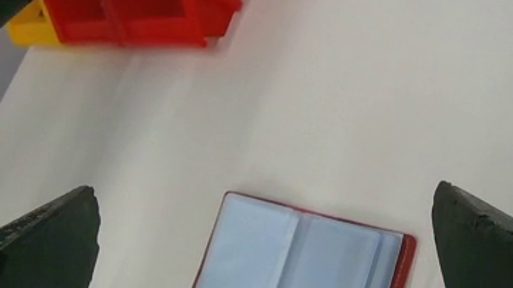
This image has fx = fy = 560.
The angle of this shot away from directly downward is 44°.
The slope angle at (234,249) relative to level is 1°.
